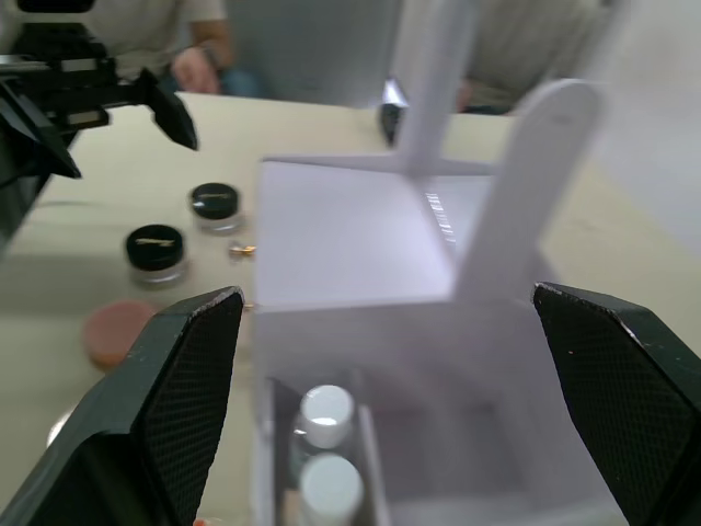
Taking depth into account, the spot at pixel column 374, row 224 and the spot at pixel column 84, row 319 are 24.1 centimetres apart.
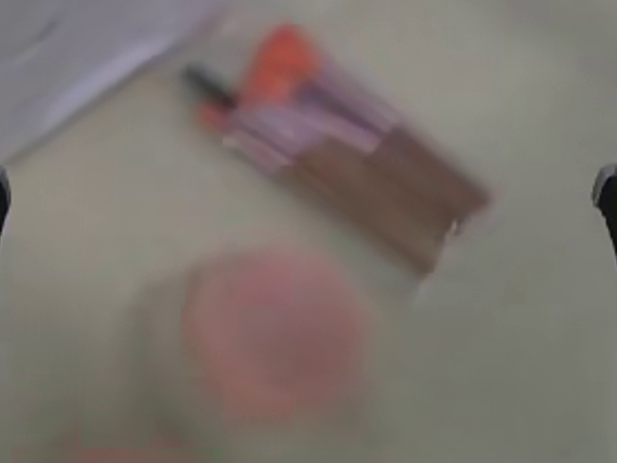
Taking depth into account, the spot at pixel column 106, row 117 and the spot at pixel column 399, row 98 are 13.0 centimetres apart.
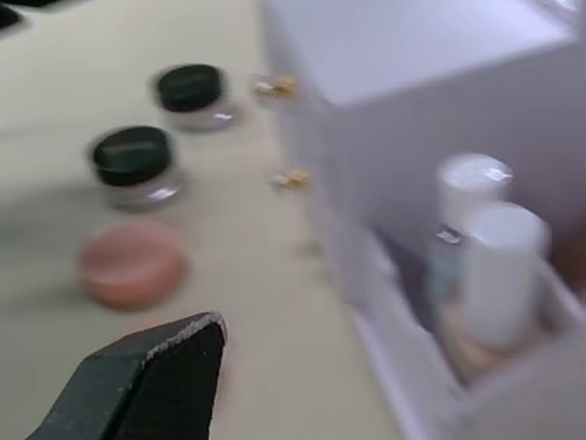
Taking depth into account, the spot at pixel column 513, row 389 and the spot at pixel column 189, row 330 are 15.2 centimetres apart.
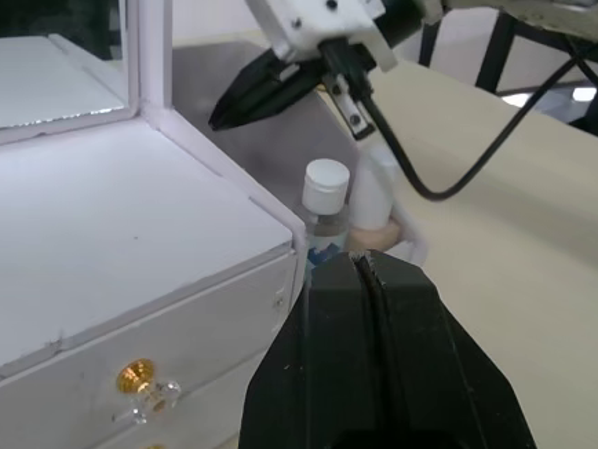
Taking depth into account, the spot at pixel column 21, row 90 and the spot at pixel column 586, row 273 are 42.2 centimetres apart.
